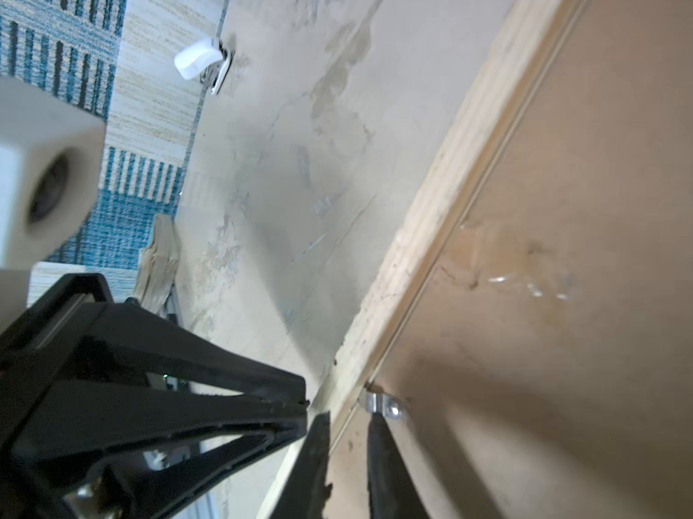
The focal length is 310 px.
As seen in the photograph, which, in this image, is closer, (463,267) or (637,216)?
(637,216)

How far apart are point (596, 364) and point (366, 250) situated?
95 mm

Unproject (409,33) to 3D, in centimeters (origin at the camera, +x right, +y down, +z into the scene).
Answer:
(2.9, -9.9, 14.3)

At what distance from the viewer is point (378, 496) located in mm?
67

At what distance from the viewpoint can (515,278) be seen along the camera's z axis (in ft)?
0.293

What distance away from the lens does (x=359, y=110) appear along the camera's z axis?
6.50 inches

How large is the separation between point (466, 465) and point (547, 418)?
0.029 m

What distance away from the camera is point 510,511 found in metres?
0.084

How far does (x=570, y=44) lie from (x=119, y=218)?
643 millimetres

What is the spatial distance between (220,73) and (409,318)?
37.5 centimetres

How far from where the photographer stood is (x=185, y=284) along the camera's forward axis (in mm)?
394

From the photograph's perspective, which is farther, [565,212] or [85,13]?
[85,13]

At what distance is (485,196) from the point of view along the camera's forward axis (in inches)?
3.86

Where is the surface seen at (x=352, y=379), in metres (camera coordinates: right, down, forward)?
(0.003, 0.044, 0.121)

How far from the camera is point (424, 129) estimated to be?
0.425 ft

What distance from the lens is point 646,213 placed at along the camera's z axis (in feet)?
0.231

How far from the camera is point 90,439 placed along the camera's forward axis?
8.3 centimetres

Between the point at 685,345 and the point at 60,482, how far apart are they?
0.154 m

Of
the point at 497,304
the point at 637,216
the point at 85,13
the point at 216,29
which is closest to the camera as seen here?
the point at 637,216

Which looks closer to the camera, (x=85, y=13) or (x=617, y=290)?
(x=617, y=290)

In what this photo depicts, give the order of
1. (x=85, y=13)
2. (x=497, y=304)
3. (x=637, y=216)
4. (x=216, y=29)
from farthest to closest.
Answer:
1. (x=216, y=29)
2. (x=85, y=13)
3. (x=497, y=304)
4. (x=637, y=216)

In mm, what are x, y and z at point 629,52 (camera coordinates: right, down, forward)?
(70, -48, 75)

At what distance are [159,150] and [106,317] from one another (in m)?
0.496
